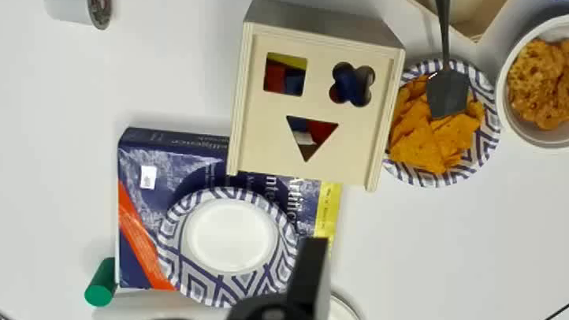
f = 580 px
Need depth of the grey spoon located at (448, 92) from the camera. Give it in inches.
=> approx. 24.4 in
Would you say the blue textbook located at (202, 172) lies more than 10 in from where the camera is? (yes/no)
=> yes
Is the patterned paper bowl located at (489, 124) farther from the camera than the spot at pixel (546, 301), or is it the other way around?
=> the spot at pixel (546, 301)
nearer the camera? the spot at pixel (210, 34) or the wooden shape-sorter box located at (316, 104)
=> the wooden shape-sorter box located at (316, 104)
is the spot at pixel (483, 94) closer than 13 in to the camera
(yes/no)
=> no
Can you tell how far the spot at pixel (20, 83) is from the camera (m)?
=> approx. 0.666 m
